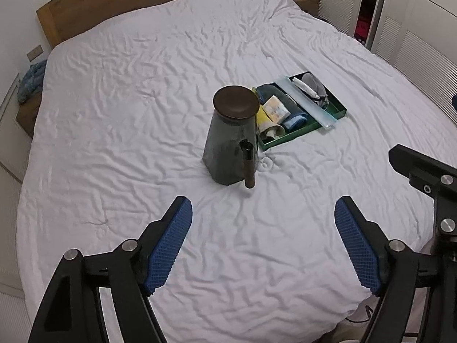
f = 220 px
Width-wise, the dark grey jug comes in at 104 mm.
The dark grey jug sits 451 mm from the camera.
A string stretched from the dark grey jug near (230,152) to the white bed sheet near (262,277) would measure 266 mm.
